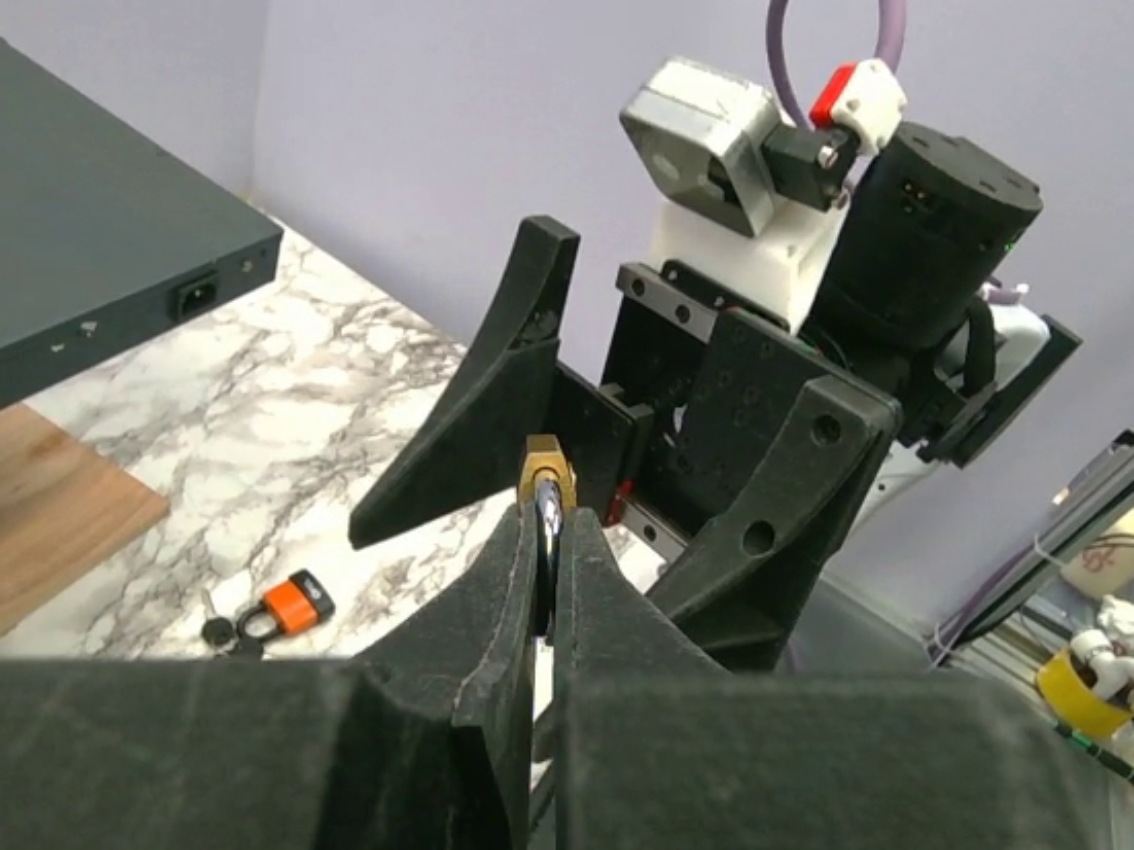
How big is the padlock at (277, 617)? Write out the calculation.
Real span ≈ 6.7 cm
Endpoints: (249, 637), (322, 588)
Span in pixels = √((322 − 249)² + (637 − 588)²) = 88 px
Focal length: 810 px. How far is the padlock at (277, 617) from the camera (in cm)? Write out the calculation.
Depth = focal length × real span / span in pixels = 810 × 6.7 / 88 = 61.7 cm
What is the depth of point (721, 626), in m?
0.23
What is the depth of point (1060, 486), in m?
0.79
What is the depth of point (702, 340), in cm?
25.0
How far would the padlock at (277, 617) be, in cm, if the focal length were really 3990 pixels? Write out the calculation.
Depth = focal length × real span / span in pixels = 3990 × 6.7 / 88 = 303.8 cm
